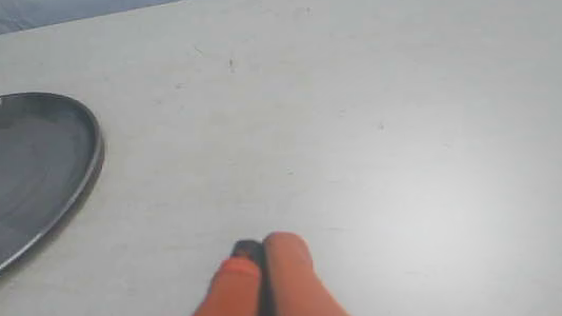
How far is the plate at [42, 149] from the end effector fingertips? roughly 14.9 inches
